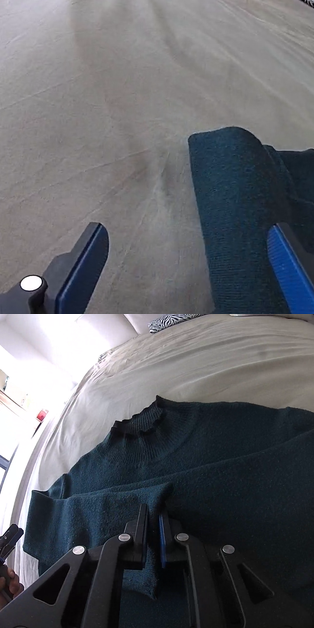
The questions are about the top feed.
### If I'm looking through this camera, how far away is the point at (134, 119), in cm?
The depth is 23.3cm.

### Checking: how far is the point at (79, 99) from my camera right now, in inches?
I'd estimate 8.9in.

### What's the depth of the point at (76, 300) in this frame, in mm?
Maybe 80mm.

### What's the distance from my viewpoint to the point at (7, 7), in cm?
Roughly 28.2cm from the viewpoint.

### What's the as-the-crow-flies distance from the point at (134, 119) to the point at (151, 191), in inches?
That's roughly 2.7in.

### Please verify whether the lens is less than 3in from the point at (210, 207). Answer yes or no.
no

